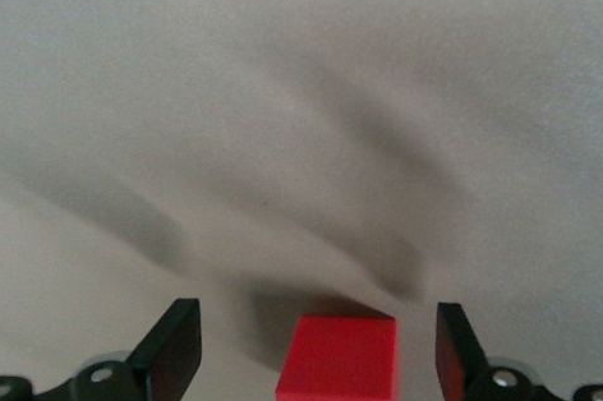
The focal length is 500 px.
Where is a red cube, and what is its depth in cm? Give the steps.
Position in the image: (339, 385)
Opposite edges: (277, 385), (397, 385)
Span in pixels = 397 - 277 = 120 px
Actual span: about 3.3 cm
Distance from the camera = focal length * actual span / span in pixels = 500 * 3.3 / 120 = 13.8 cm
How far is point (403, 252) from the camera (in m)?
0.15
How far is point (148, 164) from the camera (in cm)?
15.1
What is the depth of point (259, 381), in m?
0.18
